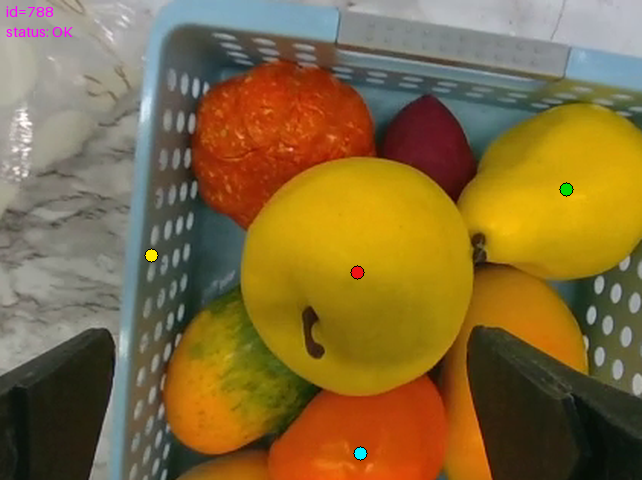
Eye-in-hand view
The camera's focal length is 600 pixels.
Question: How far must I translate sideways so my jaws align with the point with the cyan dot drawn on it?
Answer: 0.024 m to the right

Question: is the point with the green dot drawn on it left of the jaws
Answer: No

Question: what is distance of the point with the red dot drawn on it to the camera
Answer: 0.177 m

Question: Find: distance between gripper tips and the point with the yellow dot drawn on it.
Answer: 0.104 m

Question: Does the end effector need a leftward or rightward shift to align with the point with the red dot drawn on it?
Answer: Right

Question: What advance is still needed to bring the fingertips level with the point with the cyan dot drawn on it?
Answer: 0.009 m

